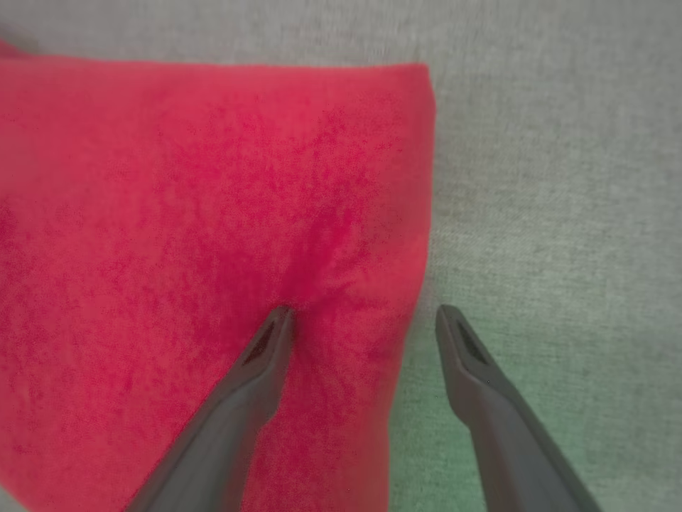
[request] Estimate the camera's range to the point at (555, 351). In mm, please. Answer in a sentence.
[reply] The estimated depth of the point at (555, 351) from the camera is 112 mm.
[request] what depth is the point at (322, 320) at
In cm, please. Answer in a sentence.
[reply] Looking through the camera, the point at (322, 320) is about 11 cm away.
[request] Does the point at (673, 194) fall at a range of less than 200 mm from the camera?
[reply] Yes.
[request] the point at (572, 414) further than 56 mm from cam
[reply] Yes.
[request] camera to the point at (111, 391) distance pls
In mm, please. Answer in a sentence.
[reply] In camera coordinates, the point at (111, 391) has a depth of 116 mm.
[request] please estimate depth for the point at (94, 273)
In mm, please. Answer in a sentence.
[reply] From the viewpoint of this photo, the point at (94, 273) is 119 mm away.
